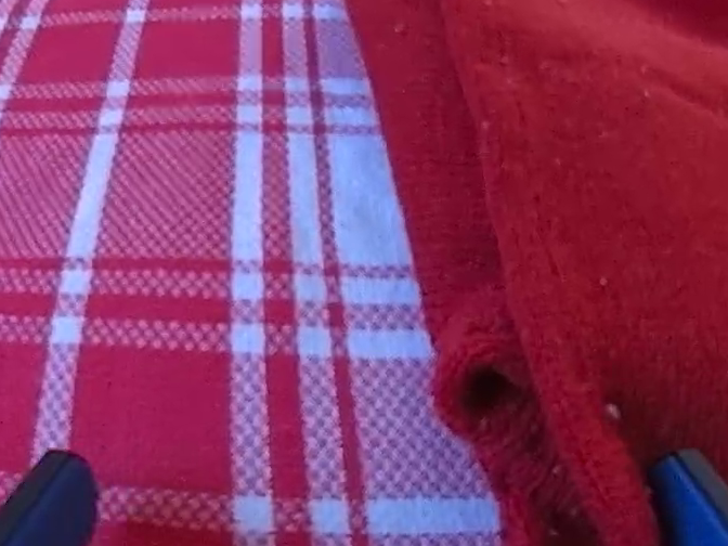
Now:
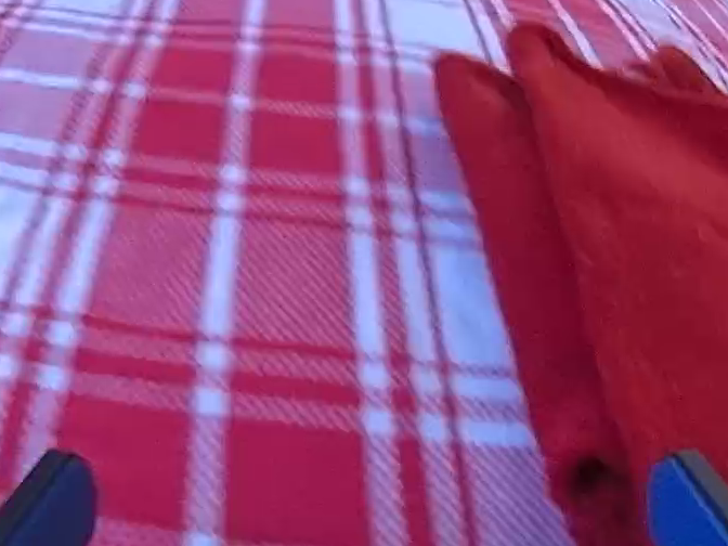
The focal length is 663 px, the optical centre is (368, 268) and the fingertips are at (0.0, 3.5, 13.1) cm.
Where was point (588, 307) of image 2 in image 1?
[490, 181]
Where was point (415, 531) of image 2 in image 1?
[283, 467]
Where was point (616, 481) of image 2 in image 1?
[520, 397]
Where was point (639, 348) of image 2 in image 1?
[553, 228]
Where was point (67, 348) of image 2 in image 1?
out of view
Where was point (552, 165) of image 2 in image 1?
[455, 26]
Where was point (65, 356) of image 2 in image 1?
out of view
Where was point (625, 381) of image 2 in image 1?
[532, 270]
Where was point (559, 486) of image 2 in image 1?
[453, 405]
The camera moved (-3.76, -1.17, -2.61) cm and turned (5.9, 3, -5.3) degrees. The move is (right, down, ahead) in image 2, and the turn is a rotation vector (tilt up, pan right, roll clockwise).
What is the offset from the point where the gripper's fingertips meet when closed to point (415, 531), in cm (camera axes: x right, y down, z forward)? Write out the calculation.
Same point in image 1: (283, 467)
Lens distortion: significant, but it mostly cancels in the depth
Corrected for the turn = (283, 467) rotated by (-5.9, -3, 5.3) degrees = (221, 535)
Parallax in x = 221 − 415 = -194 px
Pixels from centre = 221 − 368 = -147 px
Depth = (focal length × move right − pixels from centre × move ahead) ÷ parallax = (663 × (-3.76) − (-147) × (-2.61)) ÷ (-194) = (-2492.88 − 383.67) ÷ (-194) = -2876.55 ÷ (-194) = 14.8 cm
Right of the camera ≈ 1.1 cm
Down from the camera ≈ 6.2 cm
Offset = (right, down, depth) − fingertips = (1.1, 6.2, 14.8) − (0.0, 3.5, 13.1) = (1.1, 2.7, 1.7) cm
Between the fingers? no
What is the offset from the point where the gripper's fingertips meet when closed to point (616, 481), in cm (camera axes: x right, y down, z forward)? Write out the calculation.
Same point in image 1: (520, 397)
Lens distortion: too large to triangulate
Estimated depth ≈ 13.9 cm
Right of the camera ≈ 5.7 cm
Down from the camera ≈ 4.9 cm
Offset = (right, down, depth) − fingertips = (5.7, 4.9, 13.9) − (0.0, 3.5, 13.1) = (5.7, 1.4, 0.8) cm
Between the fingers? no
